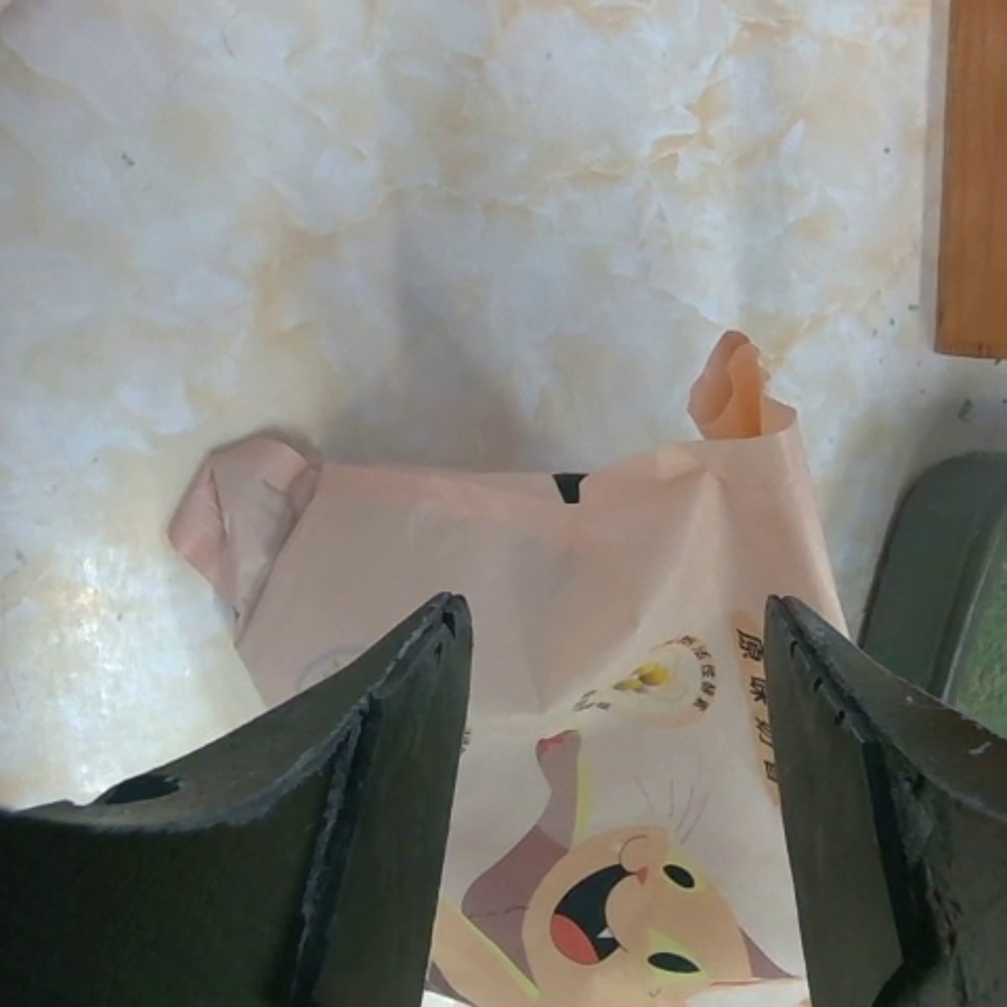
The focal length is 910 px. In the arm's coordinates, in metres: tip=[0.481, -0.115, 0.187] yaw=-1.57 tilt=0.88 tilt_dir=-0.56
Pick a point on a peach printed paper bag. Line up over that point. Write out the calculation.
Peach printed paper bag: at (617, 886)
Where the gripper would land: (389, 521)
Error right in the image ≈ 0.044 m
Error up in the image ≈ -0.098 m
Image right, in the arm's axes = (cos(yaw), sin(yaw)) = (cos(-1.57), sin(-1.57)) = (0.001, -1.000)
Image up, in the arm's axes = (-sin(yaw), cos(yaw)) = (1.000, 0.001)
Move = error right * image right + error up * image up = 0.044 * (0.001, -1.000) + (-0.098) * (1.000, 0.001) = (-0.098, -0.044) m
Goal = tip + move = (0.481, -0.115) + (-0.098, -0.044) = (0.383, -0.159) m
Distance to move = sqrt((-0.098)^2 + (-0.044)^2) = 0.107 m
Lined up already (within 0.02 m)? 0.107 >= 0.02, so no
